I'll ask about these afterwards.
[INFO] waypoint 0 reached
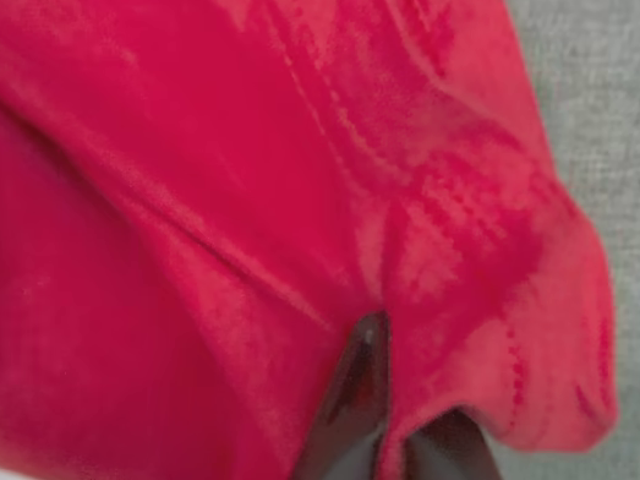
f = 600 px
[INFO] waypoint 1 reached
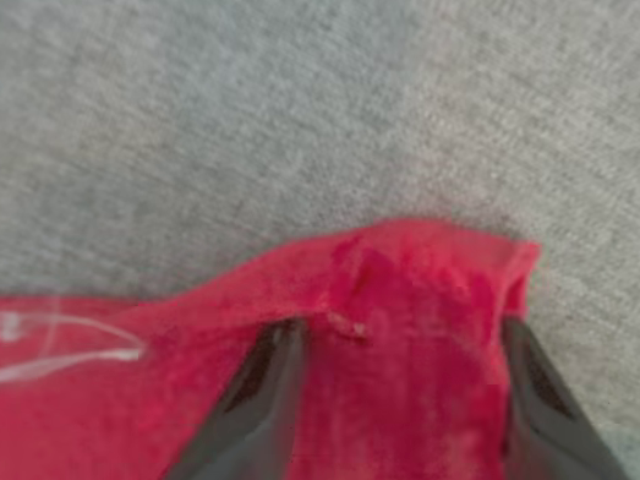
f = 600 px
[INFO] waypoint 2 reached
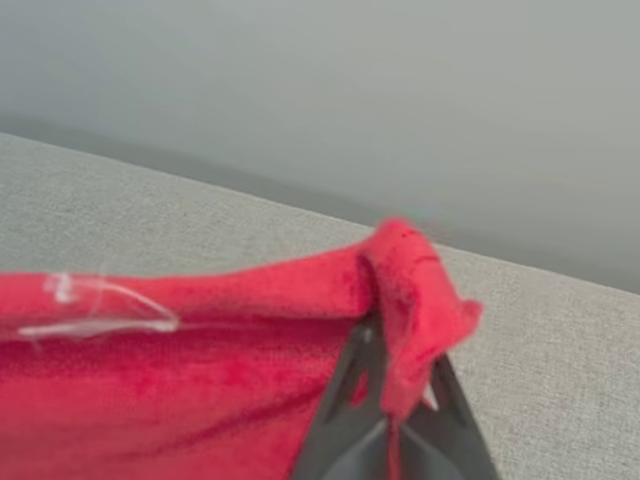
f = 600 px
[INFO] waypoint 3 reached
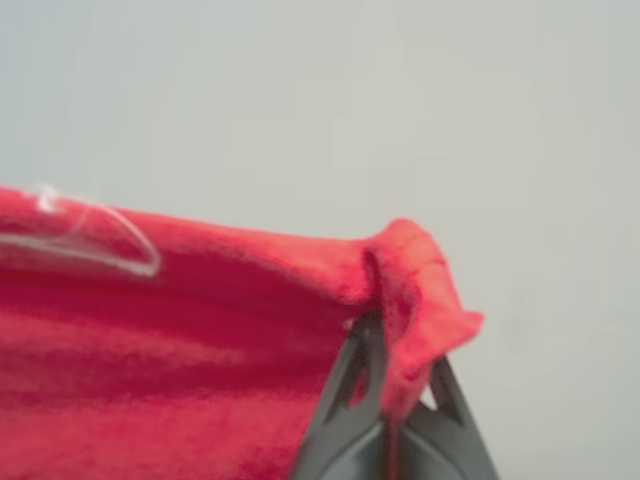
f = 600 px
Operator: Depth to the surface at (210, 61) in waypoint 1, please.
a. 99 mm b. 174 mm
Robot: a.
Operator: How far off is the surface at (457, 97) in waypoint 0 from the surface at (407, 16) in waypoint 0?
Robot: 15 mm
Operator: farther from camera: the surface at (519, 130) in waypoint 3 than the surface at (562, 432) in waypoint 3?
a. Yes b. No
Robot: b.
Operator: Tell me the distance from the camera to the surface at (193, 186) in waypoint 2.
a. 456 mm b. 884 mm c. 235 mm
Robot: a.
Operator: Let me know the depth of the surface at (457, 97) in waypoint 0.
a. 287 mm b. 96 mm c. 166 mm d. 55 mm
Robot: b.
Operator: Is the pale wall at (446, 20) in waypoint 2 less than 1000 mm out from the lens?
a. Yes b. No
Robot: a.
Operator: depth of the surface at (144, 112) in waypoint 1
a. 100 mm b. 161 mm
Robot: a.
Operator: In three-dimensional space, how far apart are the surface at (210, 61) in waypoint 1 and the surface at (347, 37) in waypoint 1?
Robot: 22 mm
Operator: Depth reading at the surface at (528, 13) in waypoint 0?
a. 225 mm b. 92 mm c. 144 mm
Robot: b.
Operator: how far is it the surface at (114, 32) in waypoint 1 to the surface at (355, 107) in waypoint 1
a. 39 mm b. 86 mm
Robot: a.
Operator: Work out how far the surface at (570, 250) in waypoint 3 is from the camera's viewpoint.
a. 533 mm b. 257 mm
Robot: a.
